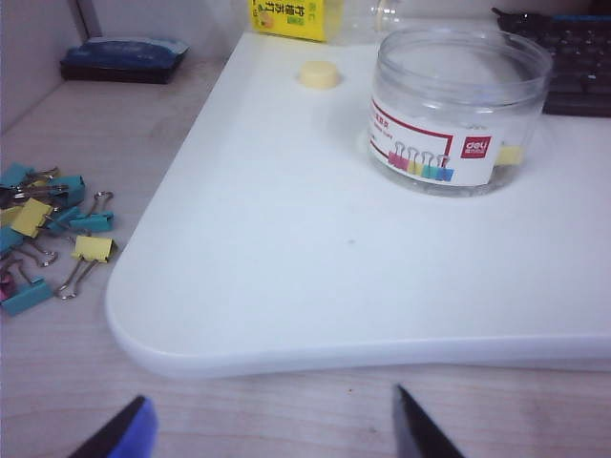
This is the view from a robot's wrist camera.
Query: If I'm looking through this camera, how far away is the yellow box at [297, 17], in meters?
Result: About 0.437 meters.
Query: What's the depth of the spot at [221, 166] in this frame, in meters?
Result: I'd say 0.283 meters.
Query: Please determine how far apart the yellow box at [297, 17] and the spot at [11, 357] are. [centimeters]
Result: Close to 37.7 centimeters.
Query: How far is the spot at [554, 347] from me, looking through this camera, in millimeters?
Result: Estimated at 188 millimeters.
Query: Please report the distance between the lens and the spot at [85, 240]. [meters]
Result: It's roughly 0.301 meters from the lens.
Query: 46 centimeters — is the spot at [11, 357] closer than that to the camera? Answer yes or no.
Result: yes
